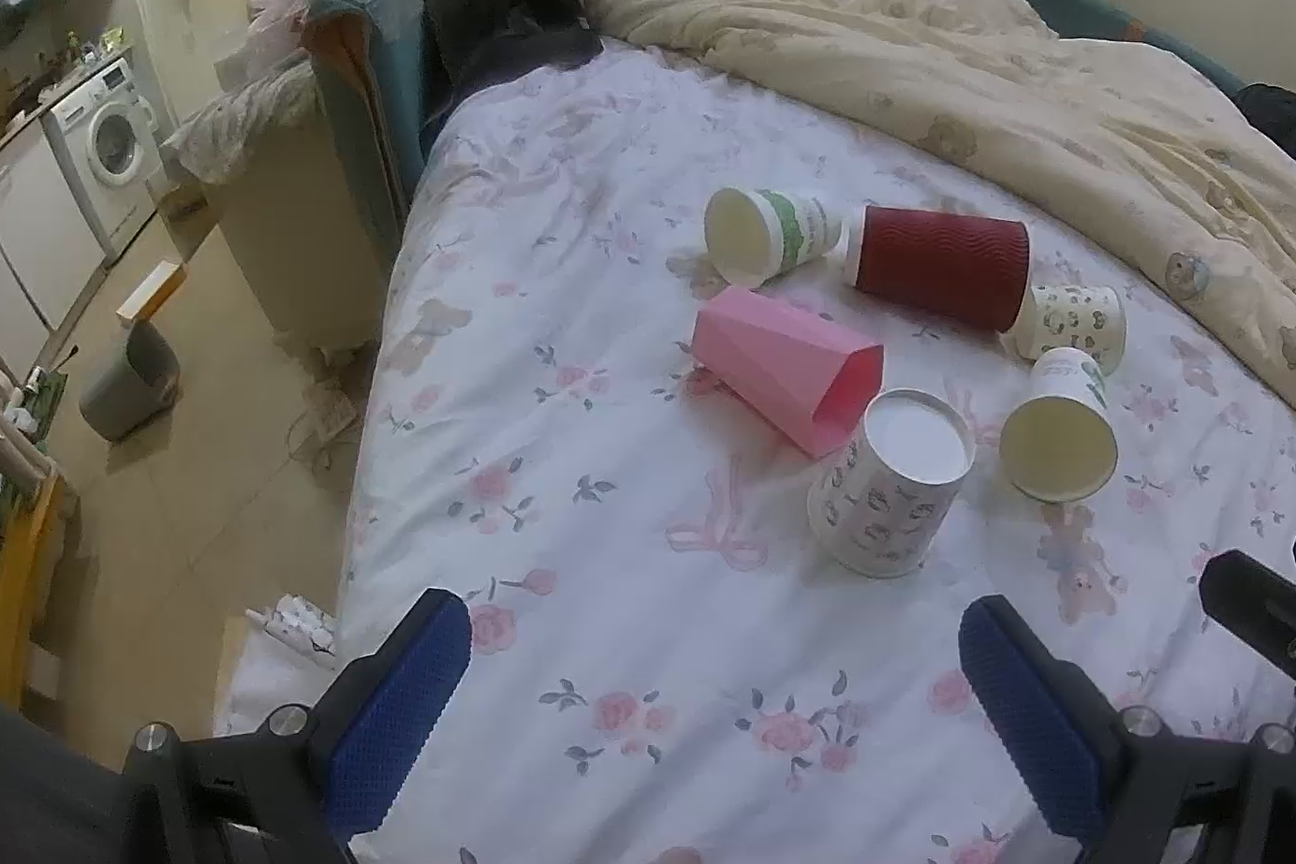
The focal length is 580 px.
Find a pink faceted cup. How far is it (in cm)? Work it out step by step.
Location: (786, 375)
Edge pixels: (751, 408), (813, 313)
Span in pixels = sqrt((813 - 751)^2 + (408 - 313)^2) = 113 px
True span: about 6.0 cm
Distance = focal length * true span / span in pixels = 580 * 6.0 / 113 = 30.8 cm
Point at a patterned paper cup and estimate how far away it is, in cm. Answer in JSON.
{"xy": [889, 488], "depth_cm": 23.2}
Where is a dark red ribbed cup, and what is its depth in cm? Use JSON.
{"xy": [945, 263], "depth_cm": 35.4}
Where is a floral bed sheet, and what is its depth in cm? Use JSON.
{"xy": [673, 703], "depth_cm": 21.7}
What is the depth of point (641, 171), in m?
0.472
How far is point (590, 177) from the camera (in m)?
0.467
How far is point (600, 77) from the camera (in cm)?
63.7
